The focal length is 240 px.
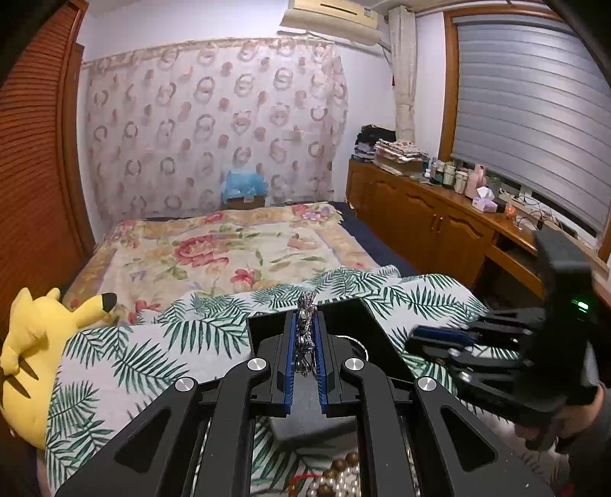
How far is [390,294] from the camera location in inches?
13.95

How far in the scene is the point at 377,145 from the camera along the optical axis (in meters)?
1.629

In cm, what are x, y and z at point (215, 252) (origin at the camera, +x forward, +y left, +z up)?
(96.8, 38.9, 3.4)

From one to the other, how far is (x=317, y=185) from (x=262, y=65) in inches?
47.60

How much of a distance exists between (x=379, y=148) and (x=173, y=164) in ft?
5.381

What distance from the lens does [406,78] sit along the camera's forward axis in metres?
1.458

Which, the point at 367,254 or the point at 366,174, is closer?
the point at 367,254

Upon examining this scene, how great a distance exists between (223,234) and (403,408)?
44.71 inches

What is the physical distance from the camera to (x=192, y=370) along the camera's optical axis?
0.221 metres

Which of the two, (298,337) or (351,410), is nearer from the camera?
(351,410)

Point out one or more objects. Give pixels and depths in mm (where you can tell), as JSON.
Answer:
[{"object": "yellow plush toy", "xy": [34, 352]}, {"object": "silver chain necklace", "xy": [306, 333]}, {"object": "floral bedspread", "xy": [229, 245], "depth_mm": 1025}]

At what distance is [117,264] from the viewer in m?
0.770

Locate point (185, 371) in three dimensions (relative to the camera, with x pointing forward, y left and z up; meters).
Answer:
(0.219, 0.134, -0.124)

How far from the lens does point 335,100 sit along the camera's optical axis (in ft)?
5.616

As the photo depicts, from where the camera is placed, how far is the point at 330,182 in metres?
2.102

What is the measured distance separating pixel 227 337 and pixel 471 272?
130.0 centimetres

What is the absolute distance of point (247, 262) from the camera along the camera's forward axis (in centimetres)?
91.8

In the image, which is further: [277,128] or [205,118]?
[277,128]
